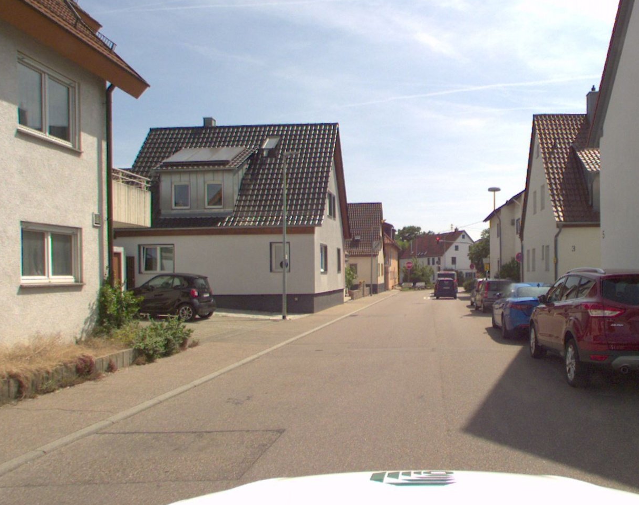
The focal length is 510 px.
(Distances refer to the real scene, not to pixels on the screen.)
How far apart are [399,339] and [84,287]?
691 centimetres

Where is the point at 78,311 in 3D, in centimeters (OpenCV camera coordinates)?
(-433, 111, 1034)

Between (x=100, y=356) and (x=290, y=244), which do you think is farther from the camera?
(x=290, y=244)

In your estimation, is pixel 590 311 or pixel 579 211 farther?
pixel 579 211

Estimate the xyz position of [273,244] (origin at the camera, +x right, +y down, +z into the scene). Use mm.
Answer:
(-1843, -331, 23837)

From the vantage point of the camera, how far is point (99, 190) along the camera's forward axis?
1114 cm

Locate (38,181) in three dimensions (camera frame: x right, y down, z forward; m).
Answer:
(-4.53, -1.14, 9.51)

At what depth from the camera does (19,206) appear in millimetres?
9135

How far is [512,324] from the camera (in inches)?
461

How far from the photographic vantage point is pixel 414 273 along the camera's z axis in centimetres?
7123

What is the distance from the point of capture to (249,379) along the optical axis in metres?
8.40

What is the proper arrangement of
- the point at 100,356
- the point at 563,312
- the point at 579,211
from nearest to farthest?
1. the point at 563,312
2. the point at 100,356
3. the point at 579,211

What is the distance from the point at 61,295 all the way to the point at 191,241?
14.8 metres

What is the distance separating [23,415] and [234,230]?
17921 mm

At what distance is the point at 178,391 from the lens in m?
7.63

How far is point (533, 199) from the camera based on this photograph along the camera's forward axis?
25602 millimetres

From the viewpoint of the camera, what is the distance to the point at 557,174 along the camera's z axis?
71.7 feet

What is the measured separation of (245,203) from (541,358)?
17990 mm

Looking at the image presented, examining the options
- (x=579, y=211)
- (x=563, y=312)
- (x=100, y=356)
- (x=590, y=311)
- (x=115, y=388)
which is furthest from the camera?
(x=579, y=211)

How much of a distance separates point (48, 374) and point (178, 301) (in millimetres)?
10077

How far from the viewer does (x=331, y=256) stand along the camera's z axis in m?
27.1

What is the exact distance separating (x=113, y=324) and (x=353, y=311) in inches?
603
